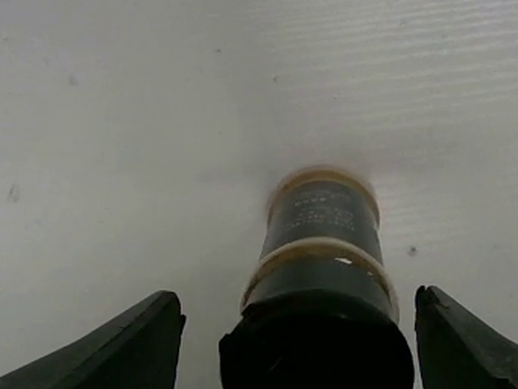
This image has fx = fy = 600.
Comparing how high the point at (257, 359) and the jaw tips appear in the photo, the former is lower.
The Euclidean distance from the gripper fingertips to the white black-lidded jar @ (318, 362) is 3.0 centimetres.
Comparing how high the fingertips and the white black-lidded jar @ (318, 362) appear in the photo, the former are higher.
